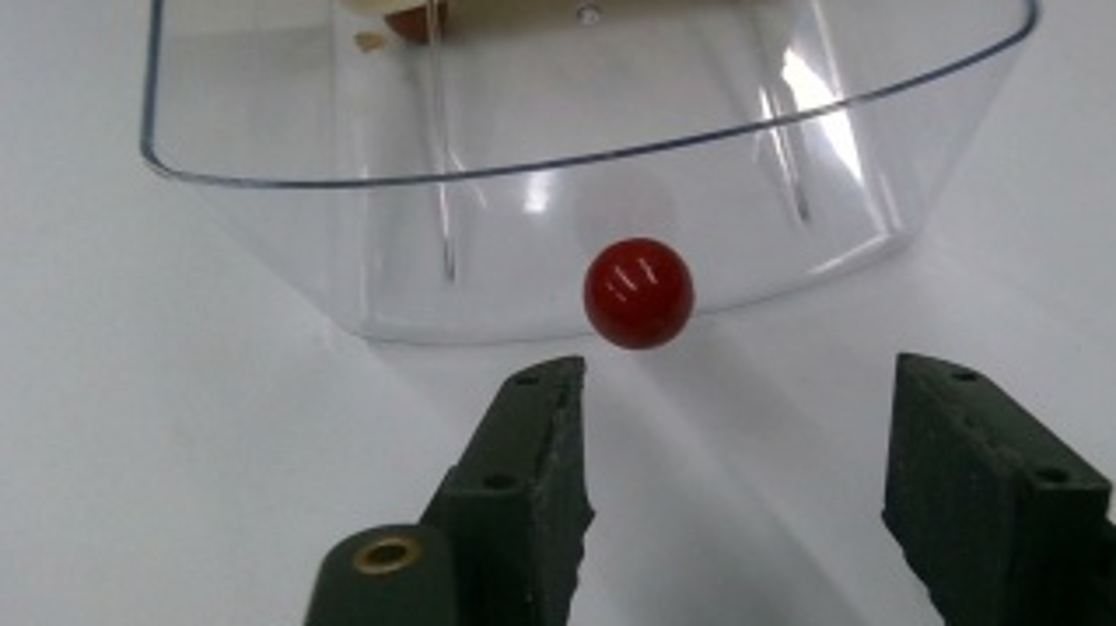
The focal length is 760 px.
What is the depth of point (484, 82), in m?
0.20
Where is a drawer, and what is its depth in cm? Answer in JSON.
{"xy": [582, 99], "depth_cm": 19.1}
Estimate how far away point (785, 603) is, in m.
0.12
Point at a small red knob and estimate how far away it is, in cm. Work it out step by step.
Location: (641, 292)
Edges: (582, 293), (694, 293)
Size in the image = 694 − 582 = 112 px
Physical size ≈ 1.7 cm
Distance = focal length × physical size ÷ size in the image = 760 × 1.7 ÷ 112 = 11.5 cm
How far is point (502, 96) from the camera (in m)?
0.19
